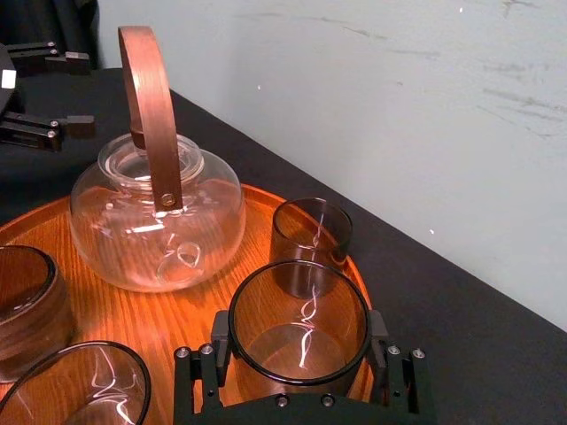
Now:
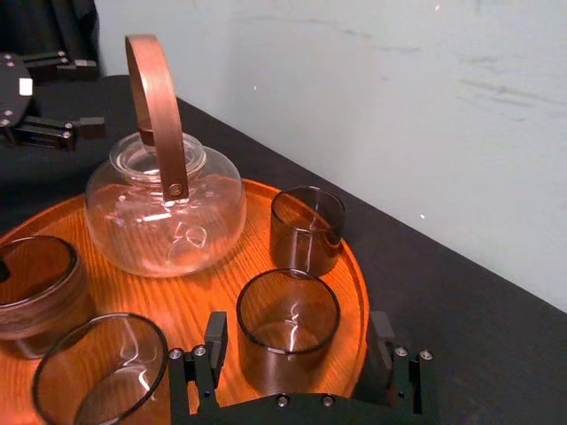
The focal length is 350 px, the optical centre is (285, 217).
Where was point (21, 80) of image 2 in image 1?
[4, 71]
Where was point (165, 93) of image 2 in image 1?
[158, 92]
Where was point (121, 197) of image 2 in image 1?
[109, 205]
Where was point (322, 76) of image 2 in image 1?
[330, 78]
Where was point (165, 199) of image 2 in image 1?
[156, 210]
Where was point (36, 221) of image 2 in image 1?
[18, 224]
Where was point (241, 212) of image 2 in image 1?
[240, 222]
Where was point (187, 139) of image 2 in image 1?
[183, 142]
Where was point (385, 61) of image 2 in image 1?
[400, 65]
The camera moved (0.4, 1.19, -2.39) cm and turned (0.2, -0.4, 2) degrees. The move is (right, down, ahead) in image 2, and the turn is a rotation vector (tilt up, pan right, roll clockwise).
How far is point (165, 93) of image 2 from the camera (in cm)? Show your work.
Same point in image 1: (158, 92)
Lens distortion: small
Corrected for the turn = (158, 92) rotated by (-0.2, 0.4, -2) degrees = (157, 98)
Shift in x = 157 - 165 = -8 px, too small to triangulate
Estimated depth ≈ 22.3 cm
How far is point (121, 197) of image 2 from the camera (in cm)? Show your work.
Same point in image 1: (109, 205)
Lens distortion: small
Corrected for the turn = (109, 205) rotated by (-0.2, 0.4, -2) degrees = (112, 212)
Shift in y = 212 - 197 = 15 px
Pixels from centre = 212 - 217 = -5 px
Depth = (focal length × move down - pixels from centre × move ahead) / shift = (350 × 1.19 - (-5) × (-2.39)) / 15 = (416.5 - 11.95) / 15 = 404.55 / 15 = 27.0 cm
